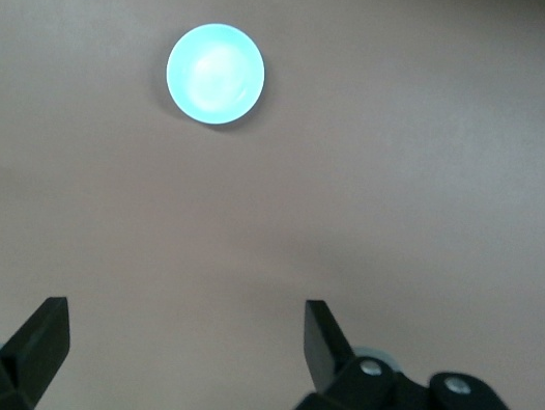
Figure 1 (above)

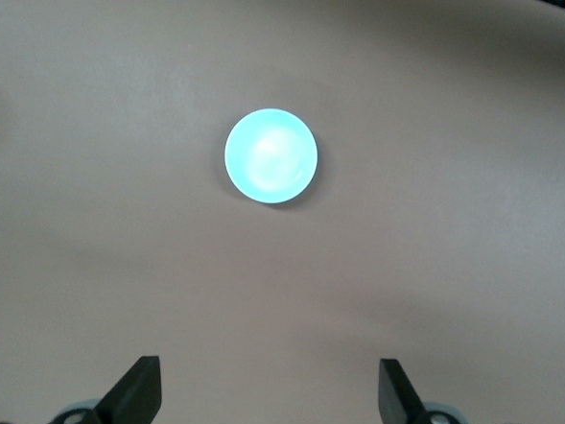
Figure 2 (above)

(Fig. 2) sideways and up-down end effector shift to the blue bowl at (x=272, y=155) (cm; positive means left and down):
2, -12
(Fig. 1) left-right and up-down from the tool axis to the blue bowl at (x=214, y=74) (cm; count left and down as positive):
-1, -13
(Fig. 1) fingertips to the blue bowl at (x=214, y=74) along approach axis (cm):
38
